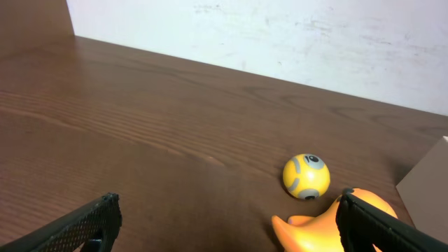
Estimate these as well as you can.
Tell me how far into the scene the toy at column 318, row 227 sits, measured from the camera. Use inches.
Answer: 8.3 in
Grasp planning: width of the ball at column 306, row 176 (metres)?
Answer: 0.056 m
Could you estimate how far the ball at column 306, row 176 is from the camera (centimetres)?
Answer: 27.2 cm
